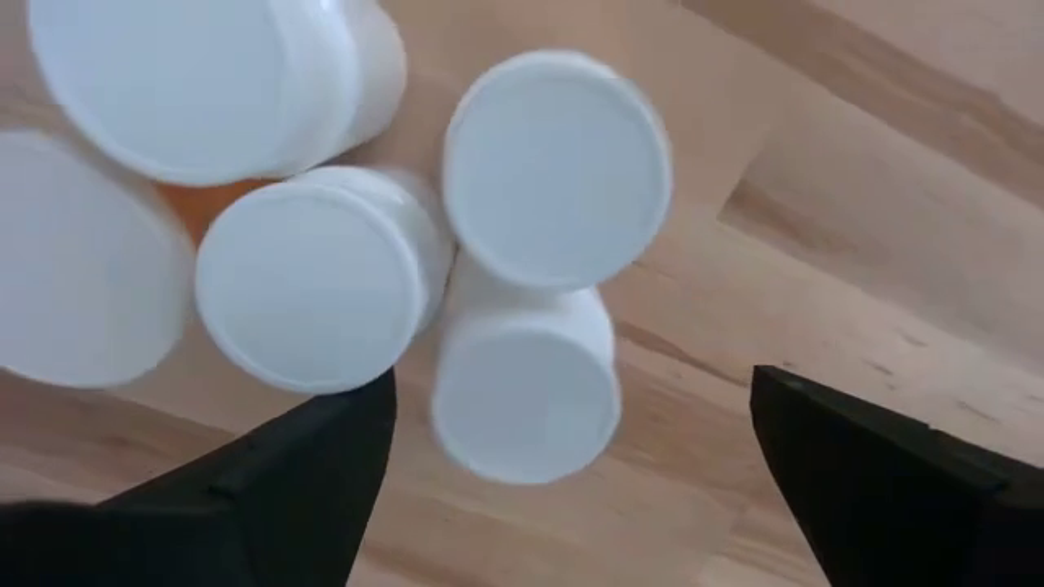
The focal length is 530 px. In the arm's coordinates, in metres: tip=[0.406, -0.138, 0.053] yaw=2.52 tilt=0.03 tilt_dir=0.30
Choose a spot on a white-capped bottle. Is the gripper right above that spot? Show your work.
White-capped bottle: at (526, 383)
Spot straight below the gripper: (581, 382)
Gap right in the picture ≈ -0.012 m
Gap up in the picture ≈ 0.008 m
Picture right, in the arm's axes = (cos(yaw), sin(yaw)) = (cos(2.52), sin(2.52)) = (-0.813, 0.582)
Picture up, in the arm's axes = (-sin(yaw), cos(yaw)) = (-0.582, -0.813)
Move = gap right * picture right + gap up * picture up = -0.012 * (-0.813, 0.582) + 0.008 * (-0.582, -0.813) = (0.005, -0.013) m
Target = tip + move = (0.406, -0.138) + (0.005, -0.013) = (0.411, -0.151) m
Length of the move = sqrt(0.005^2 + (-0.013)^2) = 0.014 m
Lined up (within 0.02 m)? 0.014 < 0.02, so yes
